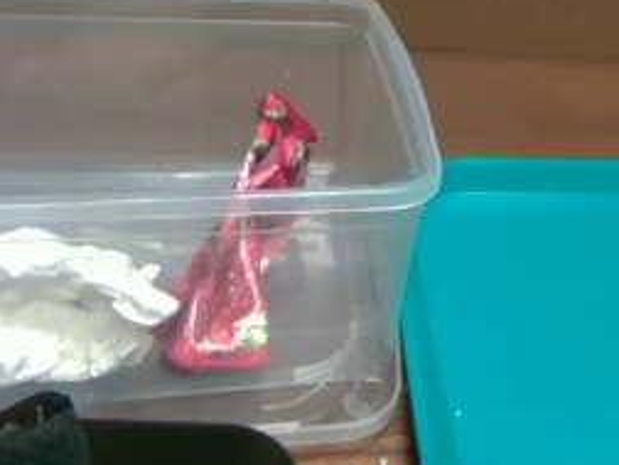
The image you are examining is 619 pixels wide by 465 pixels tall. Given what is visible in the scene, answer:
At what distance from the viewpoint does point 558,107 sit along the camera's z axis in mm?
543

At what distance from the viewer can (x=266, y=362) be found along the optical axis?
0.318 meters

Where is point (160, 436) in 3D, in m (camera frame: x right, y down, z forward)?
(-0.043, 0.061, 0.260)

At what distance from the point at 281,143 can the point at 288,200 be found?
115 mm

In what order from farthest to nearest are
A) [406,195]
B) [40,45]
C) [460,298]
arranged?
[40,45]
[460,298]
[406,195]

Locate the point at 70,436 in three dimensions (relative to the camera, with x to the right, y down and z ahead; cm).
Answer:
(-2.7, 2.3, 10.2)

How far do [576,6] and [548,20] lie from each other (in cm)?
2.4

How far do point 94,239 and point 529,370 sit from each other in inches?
7.10

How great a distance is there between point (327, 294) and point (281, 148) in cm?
9.7

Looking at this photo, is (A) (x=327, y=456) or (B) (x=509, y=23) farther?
(B) (x=509, y=23)

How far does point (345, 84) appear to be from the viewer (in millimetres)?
407

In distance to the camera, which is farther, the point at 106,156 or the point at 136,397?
the point at 106,156

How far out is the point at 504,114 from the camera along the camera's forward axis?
21.04 inches

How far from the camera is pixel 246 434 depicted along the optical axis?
0.256 m

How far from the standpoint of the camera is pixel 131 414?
31.2 cm

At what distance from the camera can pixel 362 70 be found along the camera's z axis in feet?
1.265

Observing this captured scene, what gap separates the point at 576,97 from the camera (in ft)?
1.833

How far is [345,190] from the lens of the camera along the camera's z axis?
0.851 feet

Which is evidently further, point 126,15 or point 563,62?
point 563,62

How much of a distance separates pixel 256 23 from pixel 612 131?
10.36 inches

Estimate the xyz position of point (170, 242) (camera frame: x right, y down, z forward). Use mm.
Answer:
(-43, 2, 273)

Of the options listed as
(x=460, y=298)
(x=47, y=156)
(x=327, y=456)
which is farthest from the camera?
(x=47, y=156)

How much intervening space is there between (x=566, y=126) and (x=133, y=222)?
1.148 ft
